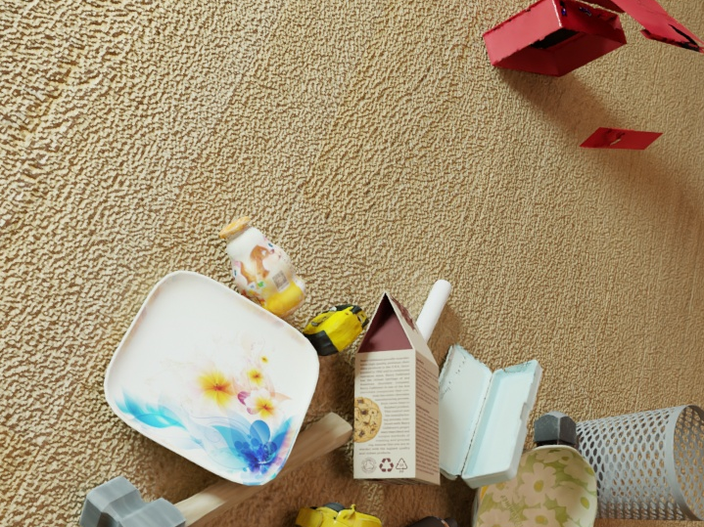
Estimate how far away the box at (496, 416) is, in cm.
109.9
